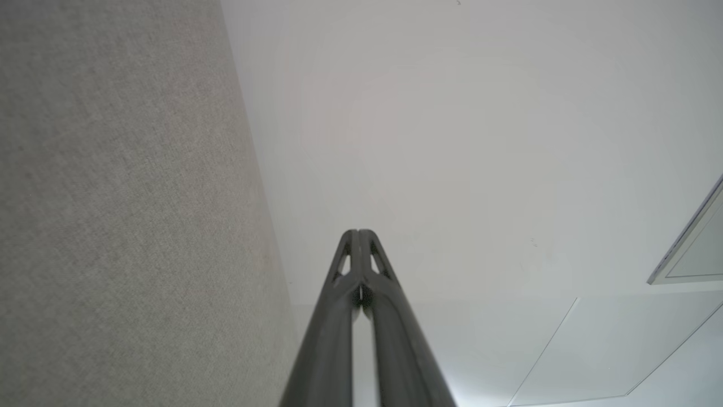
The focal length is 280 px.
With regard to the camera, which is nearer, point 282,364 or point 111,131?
point 111,131

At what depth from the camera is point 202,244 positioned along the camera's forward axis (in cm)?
24.9

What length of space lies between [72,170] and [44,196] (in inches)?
0.75

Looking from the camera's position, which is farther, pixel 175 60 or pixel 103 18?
pixel 175 60

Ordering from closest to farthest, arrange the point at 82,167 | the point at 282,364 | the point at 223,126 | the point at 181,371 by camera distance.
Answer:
the point at 82,167 → the point at 181,371 → the point at 223,126 → the point at 282,364

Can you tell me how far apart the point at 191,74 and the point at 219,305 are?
218 mm

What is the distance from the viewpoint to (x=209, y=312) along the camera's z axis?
10.03 inches

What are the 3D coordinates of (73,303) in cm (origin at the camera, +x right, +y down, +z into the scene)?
(-14.9, 5.9, 13.9)

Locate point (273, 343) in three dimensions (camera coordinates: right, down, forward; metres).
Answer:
(-0.132, 0.236, 0.428)

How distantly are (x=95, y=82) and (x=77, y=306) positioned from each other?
0.124 meters

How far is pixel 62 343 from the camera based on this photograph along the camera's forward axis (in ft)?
0.435

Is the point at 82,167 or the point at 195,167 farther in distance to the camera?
the point at 195,167

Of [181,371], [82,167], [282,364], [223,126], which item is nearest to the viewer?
[82,167]

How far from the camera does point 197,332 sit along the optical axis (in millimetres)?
237

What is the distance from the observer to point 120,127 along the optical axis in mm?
171

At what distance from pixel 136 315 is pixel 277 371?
33.0 centimetres

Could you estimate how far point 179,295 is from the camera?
217mm

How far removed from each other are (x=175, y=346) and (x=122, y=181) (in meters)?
0.132

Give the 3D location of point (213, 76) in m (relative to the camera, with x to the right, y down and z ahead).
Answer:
(-0.151, -0.119, 0.290)

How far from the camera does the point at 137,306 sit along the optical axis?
17.8 cm

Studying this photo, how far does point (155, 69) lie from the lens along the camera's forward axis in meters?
0.204

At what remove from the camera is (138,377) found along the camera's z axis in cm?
17.7

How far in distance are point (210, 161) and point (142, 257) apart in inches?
4.52
